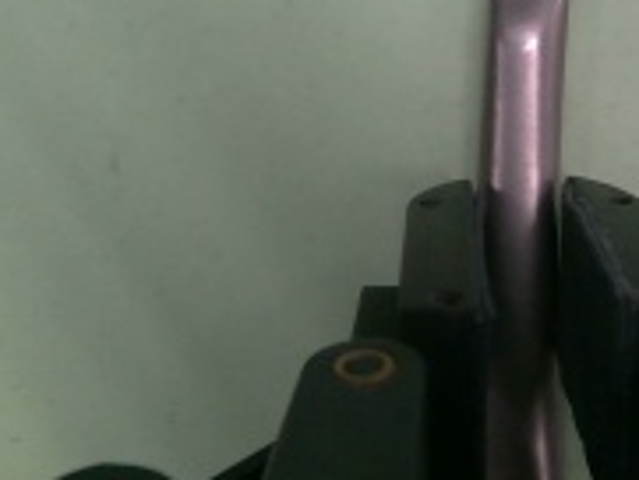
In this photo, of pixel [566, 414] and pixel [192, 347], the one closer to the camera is pixel [566, 414].
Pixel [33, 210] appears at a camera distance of 135 millimeters.
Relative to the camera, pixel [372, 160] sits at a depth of 117 millimeters.
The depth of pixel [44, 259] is 135 millimeters.
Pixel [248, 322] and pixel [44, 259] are 37 millimeters apart.
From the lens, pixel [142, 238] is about 129 millimeters away.
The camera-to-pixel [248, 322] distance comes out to 124 millimeters.
